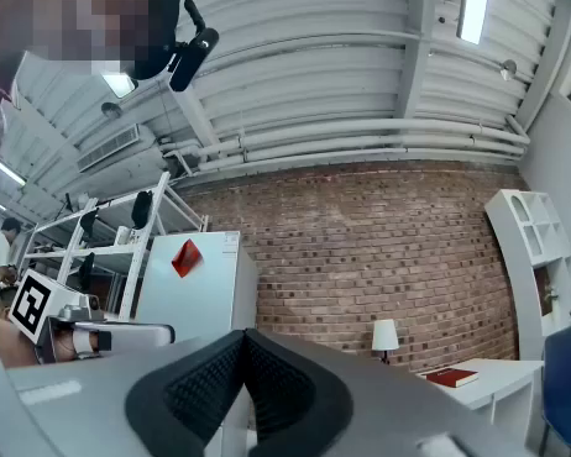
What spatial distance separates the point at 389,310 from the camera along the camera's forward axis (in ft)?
3.900

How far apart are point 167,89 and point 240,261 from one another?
1807 mm

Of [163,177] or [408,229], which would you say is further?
[408,229]

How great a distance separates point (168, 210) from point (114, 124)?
1534mm

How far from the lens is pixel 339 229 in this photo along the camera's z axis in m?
1.539

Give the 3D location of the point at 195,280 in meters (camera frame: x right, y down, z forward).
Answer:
(-0.407, 0.242, 0.768)

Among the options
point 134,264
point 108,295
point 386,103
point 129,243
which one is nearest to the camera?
point 134,264

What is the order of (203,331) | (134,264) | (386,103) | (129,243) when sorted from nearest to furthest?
(203,331) → (134,264) → (129,243) → (386,103)

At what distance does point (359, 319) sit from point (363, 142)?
145.5 centimetres

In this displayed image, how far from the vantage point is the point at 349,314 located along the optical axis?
1.210 metres

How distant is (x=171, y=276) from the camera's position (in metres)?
0.783

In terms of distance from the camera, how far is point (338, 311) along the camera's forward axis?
122.6 centimetres

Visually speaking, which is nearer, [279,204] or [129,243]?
[129,243]

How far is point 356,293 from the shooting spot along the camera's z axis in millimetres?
1275

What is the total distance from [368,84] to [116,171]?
291.3cm

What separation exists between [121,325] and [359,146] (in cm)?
202.4

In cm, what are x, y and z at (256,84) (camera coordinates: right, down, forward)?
(-21.1, -132.1, 148.1)

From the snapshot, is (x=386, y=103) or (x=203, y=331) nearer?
(x=203, y=331)

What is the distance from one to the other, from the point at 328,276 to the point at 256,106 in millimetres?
1680

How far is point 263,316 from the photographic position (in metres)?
1.254

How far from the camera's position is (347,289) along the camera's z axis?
1296 millimetres

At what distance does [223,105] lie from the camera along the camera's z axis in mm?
1607

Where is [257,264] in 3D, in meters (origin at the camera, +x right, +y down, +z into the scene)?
(-0.217, 0.291, 1.455)
